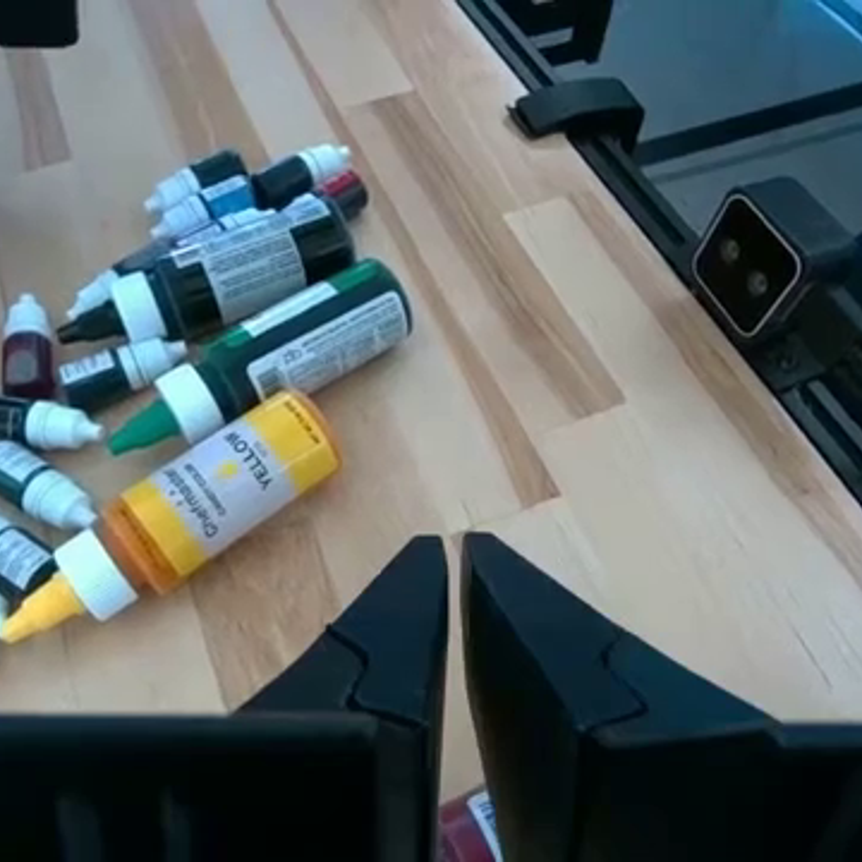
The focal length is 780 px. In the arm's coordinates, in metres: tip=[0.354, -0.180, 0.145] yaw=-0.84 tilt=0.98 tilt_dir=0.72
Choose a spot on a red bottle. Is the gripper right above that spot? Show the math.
Red bottle: pixel (27, 331)
Spot straight below the gripper: (419, 795)
Error right in the picture: about -0.150 m
Error up in the picture: about 0.161 m
Picture right, in the arm's axes = (cos(yaw), sin(yaw)) = (cos(-0.84), sin(-0.84)) = (0.667, -0.745)
Picture up, in the arm's axes = (-sin(yaw), cos(yaw)) = (0.745, 0.667)
Move = error right * picture right + error up * picture up = -0.150 * (0.667, -0.745) + 0.161 * (0.745, 0.667) = (0.020, 0.219) m
Target = tip + move = (0.354, -0.180) + (0.020, 0.219) = (0.374, 0.039) m
Length of the move = sqrt(0.020^2 + 0.219^2) = 0.220 m
Lined up (within 0.02 m)? 0.220 >= 0.02, so no
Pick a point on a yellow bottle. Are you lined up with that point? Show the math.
Yellow bottle: pixel (228, 482)
Spot straight below the gripper: (419, 795)
Error right in the picture: about -0.061 m
Error up in the picture: about 0.085 m
Picture right, in the arm's axes = (cos(yaw), sin(yaw)) = (cos(-0.84), sin(-0.84)) = (0.667, -0.745)
Picture up, in the arm's axes = (-sin(yaw), cos(yaw)) = (0.745, 0.667)
Move = error right * picture right + error up * picture up = -0.061 * (0.667, -0.745) + 0.085 * (0.745, 0.667) = (0.023, 0.102) m
Target = tip + move = (0.354, -0.180) + (0.023, 0.102) = (0.377, -0.078) m
Length of the move = sqrt(0.023^2 + 0.102^2) = 0.105 m
Lined up (within 0.02 m)? 0.105 >= 0.02, so no
